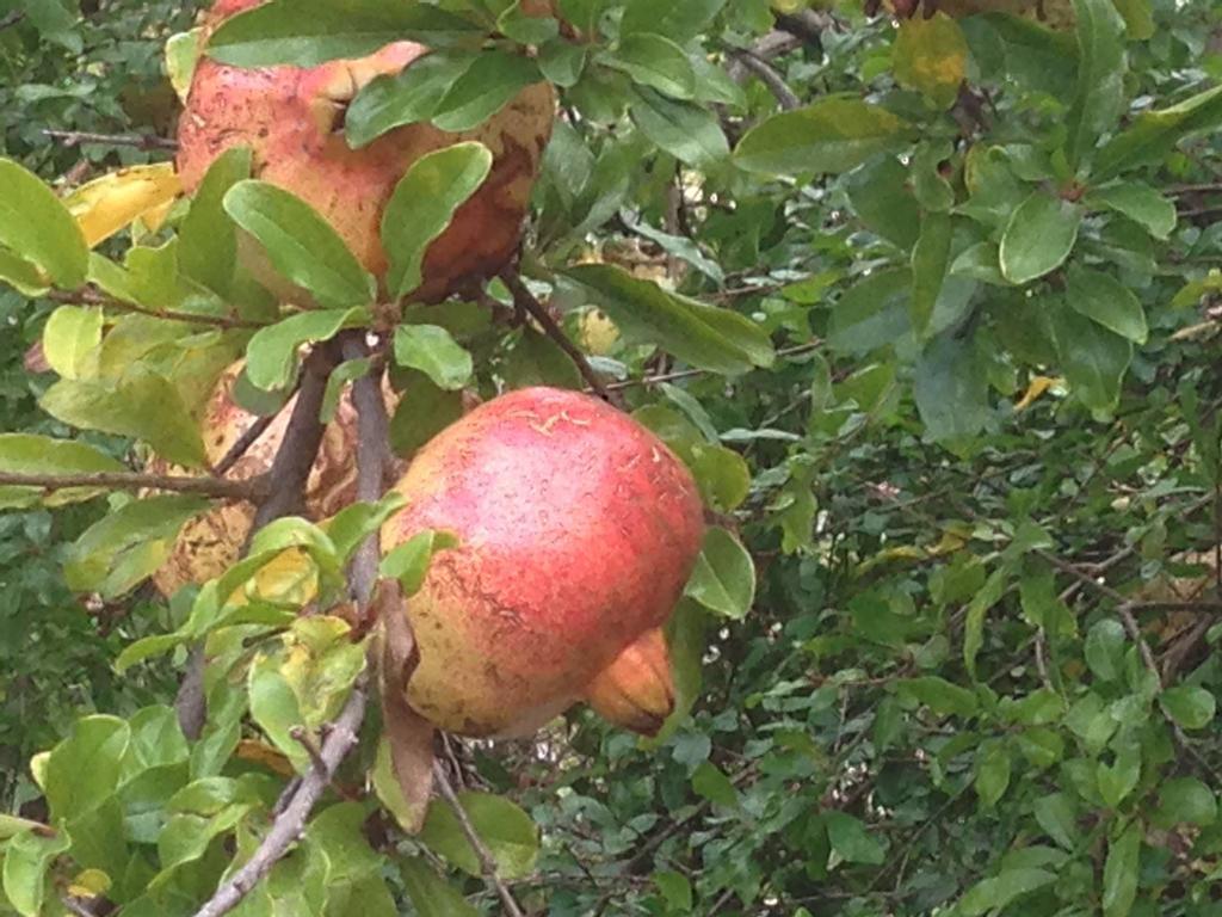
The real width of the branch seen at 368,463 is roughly 0.7 cm.
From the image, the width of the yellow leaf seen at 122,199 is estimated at 1.4 cm.
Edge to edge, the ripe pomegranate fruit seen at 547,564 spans 7.7 cm.
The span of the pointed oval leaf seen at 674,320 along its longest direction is 5.8 cm.
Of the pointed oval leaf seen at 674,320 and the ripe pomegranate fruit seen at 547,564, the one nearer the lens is the ripe pomegranate fruit.
